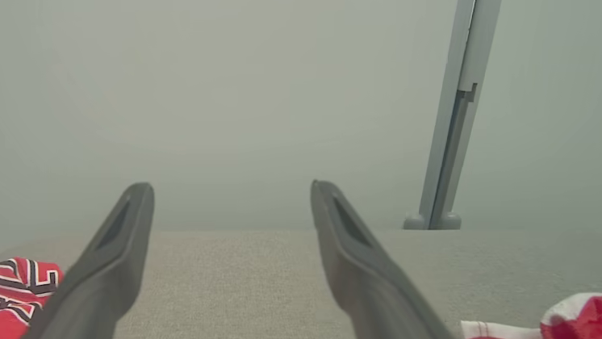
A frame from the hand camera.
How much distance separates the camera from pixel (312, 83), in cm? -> Roughly 70.1 cm.
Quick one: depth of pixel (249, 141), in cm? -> About 71.9 cm.
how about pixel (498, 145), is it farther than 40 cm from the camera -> yes
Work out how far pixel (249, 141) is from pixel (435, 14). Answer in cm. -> Just about 37.7 cm.
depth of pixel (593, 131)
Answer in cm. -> Maybe 81.9 cm.
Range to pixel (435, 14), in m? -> I'd estimate 0.694 m.
